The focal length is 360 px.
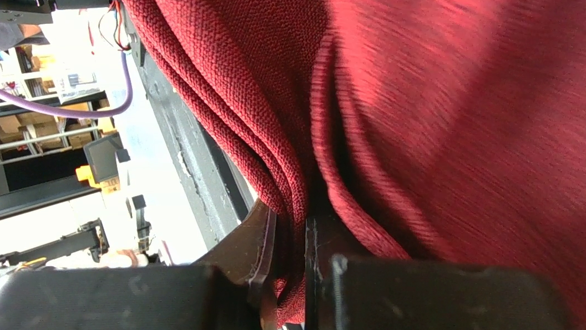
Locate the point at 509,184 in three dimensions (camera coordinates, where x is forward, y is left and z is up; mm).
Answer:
(80, -49, -4)

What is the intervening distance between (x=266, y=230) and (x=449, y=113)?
56 mm

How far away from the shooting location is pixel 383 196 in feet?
0.316

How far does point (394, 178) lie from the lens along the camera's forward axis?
0.096 metres

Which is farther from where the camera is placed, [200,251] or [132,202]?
[132,202]

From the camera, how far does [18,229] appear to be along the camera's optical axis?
386.2 cm

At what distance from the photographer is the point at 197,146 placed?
0.300m

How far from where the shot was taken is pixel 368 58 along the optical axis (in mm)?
95

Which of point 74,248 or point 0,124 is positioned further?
point 0,124

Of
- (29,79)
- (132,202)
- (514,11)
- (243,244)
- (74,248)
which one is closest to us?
(514,11)

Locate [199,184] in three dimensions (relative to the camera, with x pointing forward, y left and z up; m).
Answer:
(0.320, 0.083, -0.017)

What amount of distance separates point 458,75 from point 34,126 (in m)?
6.094

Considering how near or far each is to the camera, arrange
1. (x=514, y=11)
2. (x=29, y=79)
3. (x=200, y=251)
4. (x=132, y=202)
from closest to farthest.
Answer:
(x=514, y=11)
(x=200, y=251)
(x=132, y=202)
(x=29, y=79)

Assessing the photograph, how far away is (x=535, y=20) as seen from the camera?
66 mm

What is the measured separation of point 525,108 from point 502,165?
0.045ft

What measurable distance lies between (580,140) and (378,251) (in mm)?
50

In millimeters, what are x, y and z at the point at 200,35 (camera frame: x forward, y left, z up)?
(91, 24, 33)

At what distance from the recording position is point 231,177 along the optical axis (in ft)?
0.897

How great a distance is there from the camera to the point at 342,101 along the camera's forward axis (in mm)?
104

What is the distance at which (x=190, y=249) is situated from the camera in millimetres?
442

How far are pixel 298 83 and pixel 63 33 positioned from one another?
37.19 inches

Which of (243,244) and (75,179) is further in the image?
(75,179)

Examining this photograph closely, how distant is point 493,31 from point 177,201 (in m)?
0.406
